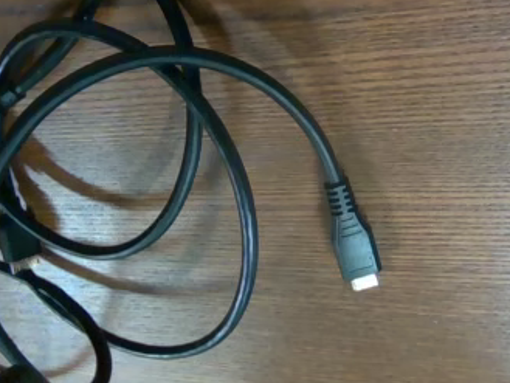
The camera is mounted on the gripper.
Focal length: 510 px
The real width of the plug at x=351, y=247 is roughly 0.014 m.
